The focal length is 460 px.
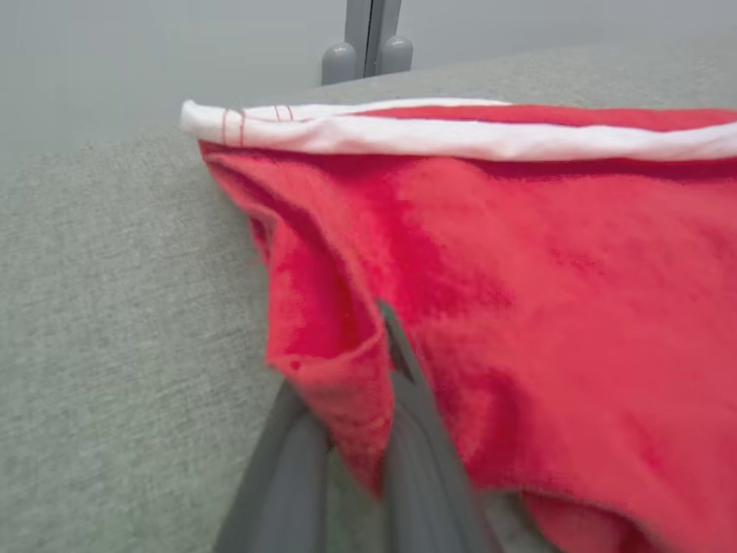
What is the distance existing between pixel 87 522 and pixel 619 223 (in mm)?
162

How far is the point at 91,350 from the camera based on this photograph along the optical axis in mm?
120

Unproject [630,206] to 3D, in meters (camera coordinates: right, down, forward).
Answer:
(0.085, -0.023, 0.148)

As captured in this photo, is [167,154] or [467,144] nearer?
[467,144]

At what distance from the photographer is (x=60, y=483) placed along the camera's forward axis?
99 mm

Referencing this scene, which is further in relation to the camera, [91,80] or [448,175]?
[91,80]

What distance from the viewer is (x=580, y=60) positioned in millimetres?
261

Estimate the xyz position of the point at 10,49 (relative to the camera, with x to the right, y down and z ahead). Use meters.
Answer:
(-0.309, -0.196, 0.381)

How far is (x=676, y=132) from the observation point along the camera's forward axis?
16.0 cm

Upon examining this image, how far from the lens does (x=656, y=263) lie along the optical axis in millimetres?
131

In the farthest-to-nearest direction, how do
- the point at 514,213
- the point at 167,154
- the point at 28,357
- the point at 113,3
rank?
the point at 113,3, the point at 167,154, the point at 514,213, the point at 28,357

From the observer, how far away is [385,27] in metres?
0.52

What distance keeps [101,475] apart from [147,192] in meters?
0.10

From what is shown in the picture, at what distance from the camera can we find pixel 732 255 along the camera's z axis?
0.13 metres

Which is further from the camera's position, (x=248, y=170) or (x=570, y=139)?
(x=570, y=139)

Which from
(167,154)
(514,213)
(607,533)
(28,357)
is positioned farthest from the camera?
(167,154)

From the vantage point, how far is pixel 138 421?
0.11 metres

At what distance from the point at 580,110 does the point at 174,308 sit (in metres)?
0.16

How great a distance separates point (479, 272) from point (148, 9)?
43.5 centimetres

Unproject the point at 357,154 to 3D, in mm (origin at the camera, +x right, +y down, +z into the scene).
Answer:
(-4, -40, 151)

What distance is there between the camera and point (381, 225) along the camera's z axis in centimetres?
13.5

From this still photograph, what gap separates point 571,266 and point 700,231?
0.152 feet

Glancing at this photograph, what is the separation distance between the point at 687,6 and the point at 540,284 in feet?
2.67
